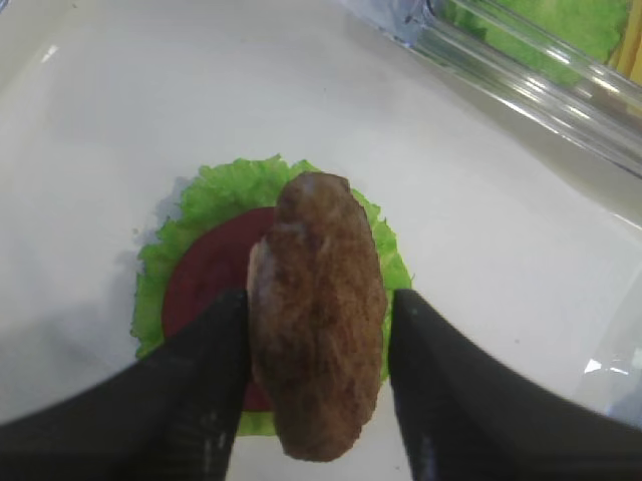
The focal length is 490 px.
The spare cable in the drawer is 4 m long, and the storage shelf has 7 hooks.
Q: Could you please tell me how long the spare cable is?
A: The spare cable is 4 m long.
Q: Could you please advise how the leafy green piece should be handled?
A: Gently, by its edge
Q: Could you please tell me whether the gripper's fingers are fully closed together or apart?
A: Apart, not fully closed
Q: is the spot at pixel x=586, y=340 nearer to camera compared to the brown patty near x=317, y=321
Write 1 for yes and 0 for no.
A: 0
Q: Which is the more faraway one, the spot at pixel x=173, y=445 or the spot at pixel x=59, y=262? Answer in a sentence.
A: My answer is the spot at pixel x=59, y=262.
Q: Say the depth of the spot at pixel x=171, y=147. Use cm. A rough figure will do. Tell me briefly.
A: Estimated at 22 cm.
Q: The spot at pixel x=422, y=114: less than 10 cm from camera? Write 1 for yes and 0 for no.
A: 0
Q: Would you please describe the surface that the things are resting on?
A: They are on a smooth, white surface.
